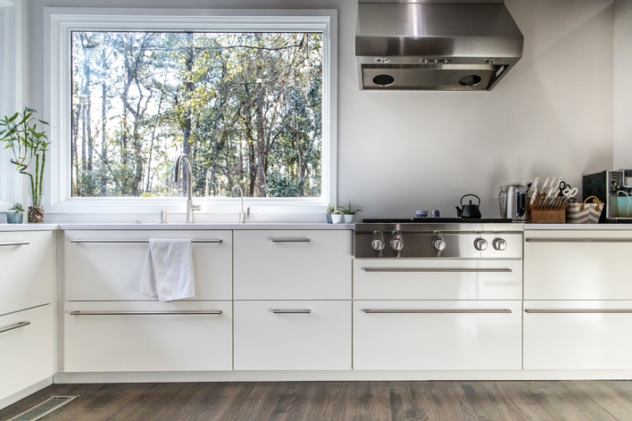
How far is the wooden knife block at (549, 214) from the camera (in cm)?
234.2
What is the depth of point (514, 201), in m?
2.34
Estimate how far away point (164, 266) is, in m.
2.07
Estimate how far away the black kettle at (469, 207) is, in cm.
237.0
